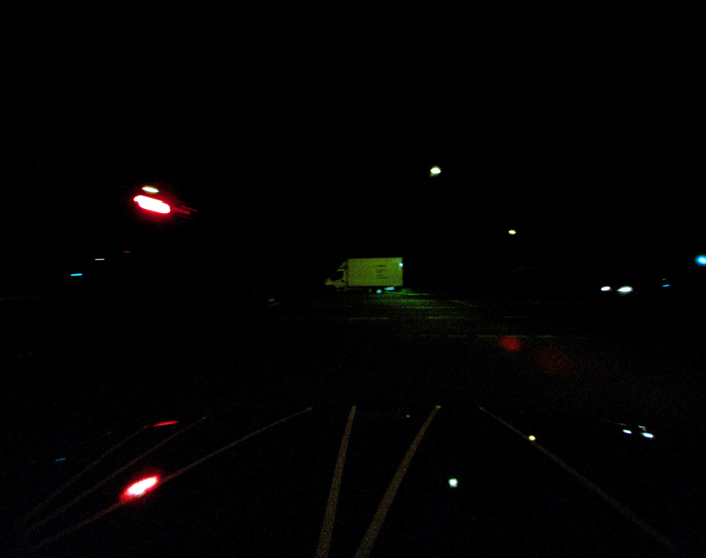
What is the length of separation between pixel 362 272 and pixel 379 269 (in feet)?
5.52

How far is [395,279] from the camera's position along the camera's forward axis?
793 inches

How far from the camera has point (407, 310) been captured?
11.1m

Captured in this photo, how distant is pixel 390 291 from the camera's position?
20.7 m

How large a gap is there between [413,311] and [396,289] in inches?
418

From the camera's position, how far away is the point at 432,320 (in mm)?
9015

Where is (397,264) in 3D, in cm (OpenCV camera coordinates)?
(346, -138, 2004)

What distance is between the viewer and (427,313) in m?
10.3

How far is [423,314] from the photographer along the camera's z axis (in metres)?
10.1

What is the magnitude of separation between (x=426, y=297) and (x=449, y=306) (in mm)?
3709

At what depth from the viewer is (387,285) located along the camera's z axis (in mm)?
20686

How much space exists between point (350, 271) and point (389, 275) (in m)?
3.24

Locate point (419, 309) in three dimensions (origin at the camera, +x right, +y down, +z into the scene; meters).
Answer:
(2.97, 1.26, 11.42)

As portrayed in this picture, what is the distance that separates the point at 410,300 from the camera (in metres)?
14.6

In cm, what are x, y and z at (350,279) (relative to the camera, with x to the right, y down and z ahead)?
(-31, -19, 2046)

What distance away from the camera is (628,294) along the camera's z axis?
1430cm
